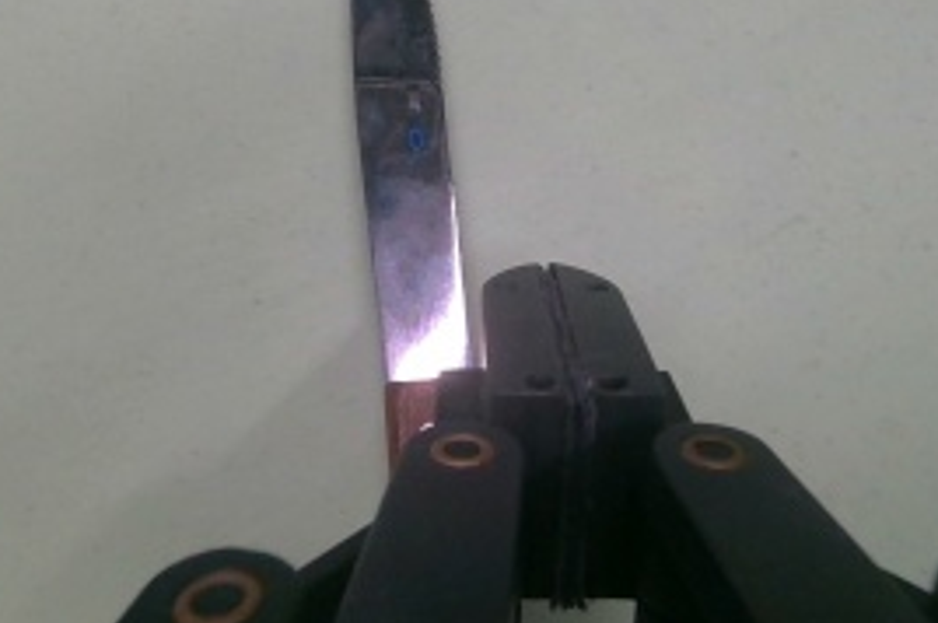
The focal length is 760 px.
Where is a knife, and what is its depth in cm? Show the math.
Pixel: (397, 47)
Endpoints: (361, 171), (444, 162)
Size in pixels = √((444 − 361)² + (171 − 162)²) = 83 px
True size ≈ 1.4 cm
Distance from the camera = focal length × true size / size in pixels = 760 × 1.4 / 83 = 12.8 cm
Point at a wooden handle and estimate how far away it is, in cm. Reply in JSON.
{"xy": [407, 393], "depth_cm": 11.1}
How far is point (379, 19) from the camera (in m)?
0.142
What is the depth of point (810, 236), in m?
0.131
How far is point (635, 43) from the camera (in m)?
0.145
